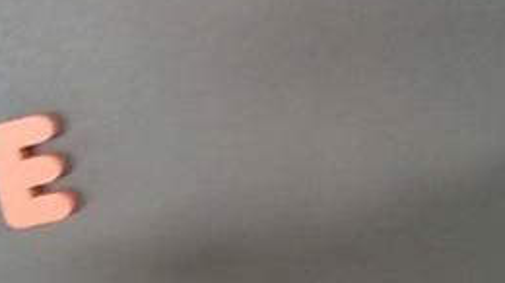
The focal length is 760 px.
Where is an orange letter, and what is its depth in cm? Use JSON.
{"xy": [20, 171], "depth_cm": 22.0}
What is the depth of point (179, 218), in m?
0.225
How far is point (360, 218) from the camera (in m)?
0.220
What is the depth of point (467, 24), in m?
0.212
